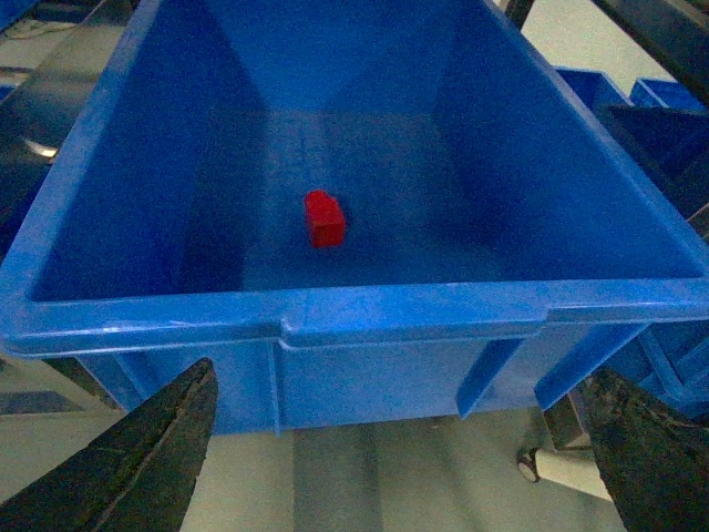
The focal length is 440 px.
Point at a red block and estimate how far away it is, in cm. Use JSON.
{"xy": [324, 213], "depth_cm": 43.3}
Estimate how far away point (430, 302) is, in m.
0.198
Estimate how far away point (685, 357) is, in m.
0.552
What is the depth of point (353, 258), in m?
0.448
